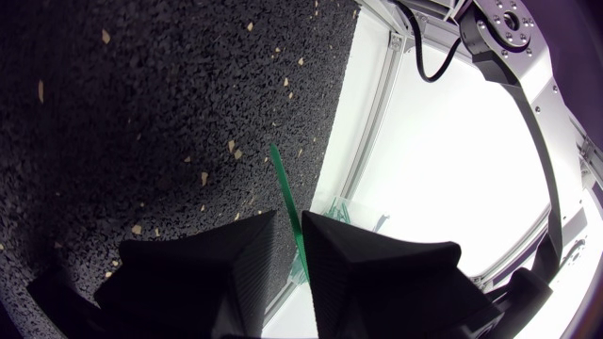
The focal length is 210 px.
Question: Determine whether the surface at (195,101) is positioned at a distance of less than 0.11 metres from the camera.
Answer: Yes

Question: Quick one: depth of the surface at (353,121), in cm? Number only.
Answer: 39.3

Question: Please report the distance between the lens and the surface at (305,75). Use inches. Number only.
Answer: 5.2

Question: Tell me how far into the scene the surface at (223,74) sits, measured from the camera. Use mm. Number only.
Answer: 76

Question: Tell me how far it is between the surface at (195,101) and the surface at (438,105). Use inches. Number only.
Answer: 23.1

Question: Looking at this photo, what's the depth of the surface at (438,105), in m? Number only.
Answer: 0.461

